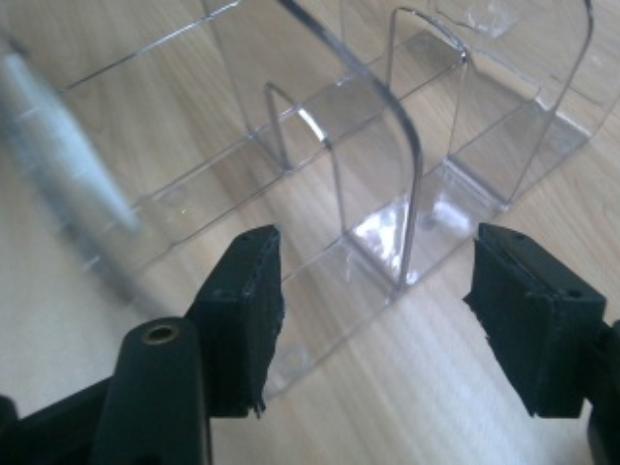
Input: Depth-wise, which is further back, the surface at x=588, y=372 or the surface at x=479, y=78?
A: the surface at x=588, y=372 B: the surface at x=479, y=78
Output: B
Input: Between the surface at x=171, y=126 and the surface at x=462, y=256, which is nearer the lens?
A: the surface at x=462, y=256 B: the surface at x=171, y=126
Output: A
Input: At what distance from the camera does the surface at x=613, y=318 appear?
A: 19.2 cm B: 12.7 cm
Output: A
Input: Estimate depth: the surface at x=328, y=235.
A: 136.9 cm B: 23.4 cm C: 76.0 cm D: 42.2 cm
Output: B
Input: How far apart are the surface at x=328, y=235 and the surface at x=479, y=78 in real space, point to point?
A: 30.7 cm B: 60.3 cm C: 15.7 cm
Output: C
